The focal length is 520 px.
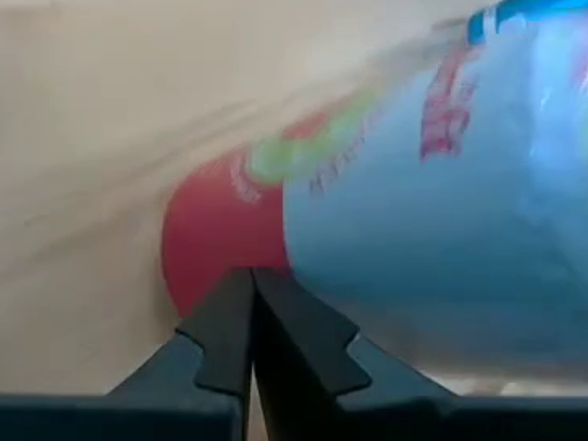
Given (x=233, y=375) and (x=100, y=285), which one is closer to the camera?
(x=233, y=375)

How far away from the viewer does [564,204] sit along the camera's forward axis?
7.4 centimetres

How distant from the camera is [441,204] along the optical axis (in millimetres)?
83

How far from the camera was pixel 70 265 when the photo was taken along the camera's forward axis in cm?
13.6

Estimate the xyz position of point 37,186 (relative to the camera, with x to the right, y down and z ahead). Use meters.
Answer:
(-0.069, -0.009, 0.133)

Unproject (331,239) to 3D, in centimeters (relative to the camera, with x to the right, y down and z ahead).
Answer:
(0.6, 0.3, 9.6)

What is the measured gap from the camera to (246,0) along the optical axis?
20.2 centimetres

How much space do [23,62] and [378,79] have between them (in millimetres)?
169

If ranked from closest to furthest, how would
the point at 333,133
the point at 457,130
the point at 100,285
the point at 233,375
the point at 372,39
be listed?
the point at 233,375 < the point at 457,130 < the point at 333,133 < the point at 100,285 < the point at 372,39

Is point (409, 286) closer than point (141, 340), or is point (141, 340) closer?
point (409, 286)

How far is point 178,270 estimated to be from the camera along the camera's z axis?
0.466 feet

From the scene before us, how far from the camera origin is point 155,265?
0.509 ft

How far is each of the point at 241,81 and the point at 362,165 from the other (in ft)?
0.369

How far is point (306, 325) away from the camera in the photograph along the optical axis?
7.9 centimetres

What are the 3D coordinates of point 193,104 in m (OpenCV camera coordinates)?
(-0.035, -0.040, 0.175)

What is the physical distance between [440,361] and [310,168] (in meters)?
0.041

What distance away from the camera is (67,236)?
0.448 ft

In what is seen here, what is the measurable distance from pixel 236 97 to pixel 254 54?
23 millimetres

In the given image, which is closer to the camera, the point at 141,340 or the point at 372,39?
the point at 141,340

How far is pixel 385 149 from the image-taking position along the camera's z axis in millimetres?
91

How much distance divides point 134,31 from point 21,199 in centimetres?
6.8

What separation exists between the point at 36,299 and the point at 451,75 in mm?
109

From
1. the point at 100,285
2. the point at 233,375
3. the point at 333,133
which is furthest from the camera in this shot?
the point at 100,285
